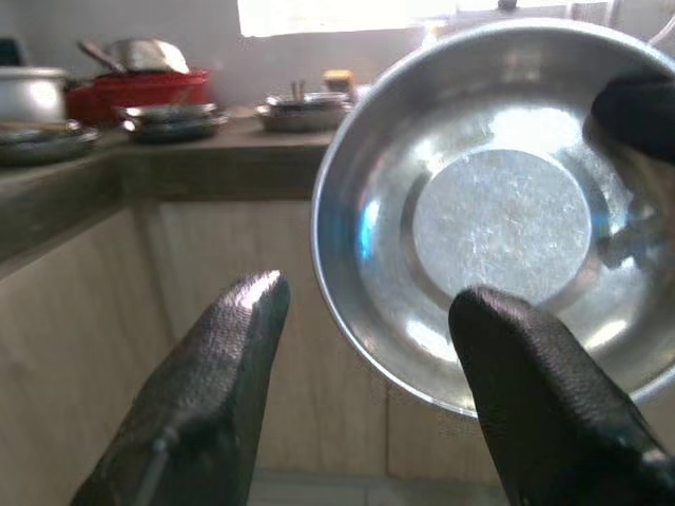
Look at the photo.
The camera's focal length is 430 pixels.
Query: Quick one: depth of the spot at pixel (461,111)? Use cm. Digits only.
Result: 18.8
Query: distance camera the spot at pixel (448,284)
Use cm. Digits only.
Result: 18.9
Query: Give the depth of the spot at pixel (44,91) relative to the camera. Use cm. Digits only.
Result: 75.2
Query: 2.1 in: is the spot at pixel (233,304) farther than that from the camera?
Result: Yes.
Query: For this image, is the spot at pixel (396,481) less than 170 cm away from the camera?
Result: Yes.
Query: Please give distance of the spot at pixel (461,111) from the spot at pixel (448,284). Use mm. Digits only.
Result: 76
